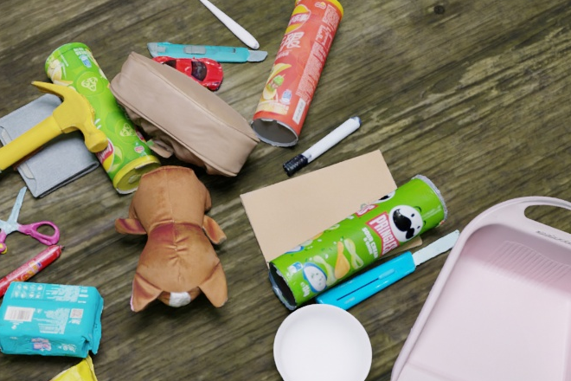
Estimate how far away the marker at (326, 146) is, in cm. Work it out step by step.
Edges: (284, 172), (360, 119)
True size across the view ~ 12.8 cm
Size in pixels = sqrt((360 - 284)**2 + (172 - 119)**2) = 93 px
Focal length ~ 790 px
Distance = focal length * true size / size in pixels = 790 * 12.8 / 93 = 108.7 cm
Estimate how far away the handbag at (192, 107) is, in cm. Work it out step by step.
Edges: (114, 76), (244, 164)
True size across the view ~ 20.6 cm
Size in pixels = sqrt((244 - 114)**2 + (164 - 76)**2) = 157 px
Distance = focal length * true size / size in pixels = 790 * 20.6 / 157 = 103.7 cm
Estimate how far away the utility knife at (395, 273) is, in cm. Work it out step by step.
Edges: (317, 303), (460, 233)
True size across the view ~ 20.9 cm
Size in pixels = sqrt((460 - 317)**2 + (303 - 233)**2) = 159 px
Distance = focal length * true size / size in pixels = 790 * 20.9 / 159 = 103.8 cm
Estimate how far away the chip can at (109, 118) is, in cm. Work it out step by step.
Edges: (57, 48), (139, 180)
True size across the view ~ 21.4 cm
Size in pixels = sqrt((139 - 57)**2 + (180 - 48)**2) = 155 px
Distance = focal length * true size / size in pixels = 790 * 21.4 / 155 = 109.1 cm
